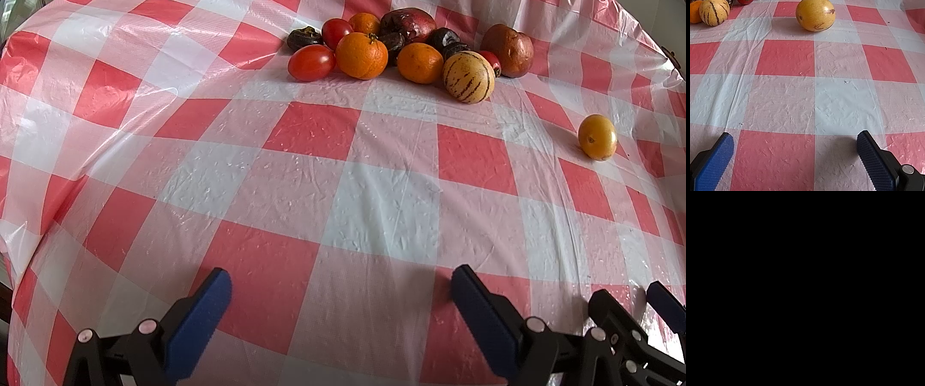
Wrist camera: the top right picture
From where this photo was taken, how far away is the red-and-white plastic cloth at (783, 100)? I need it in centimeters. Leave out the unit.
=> 13.8
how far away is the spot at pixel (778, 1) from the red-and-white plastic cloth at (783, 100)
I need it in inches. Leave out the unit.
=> 7.6
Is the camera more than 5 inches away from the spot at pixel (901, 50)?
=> Yes.
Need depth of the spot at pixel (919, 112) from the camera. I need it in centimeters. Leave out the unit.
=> 13.5
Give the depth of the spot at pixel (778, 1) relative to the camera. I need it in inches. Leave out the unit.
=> 9.7
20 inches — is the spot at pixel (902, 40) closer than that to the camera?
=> Yes.
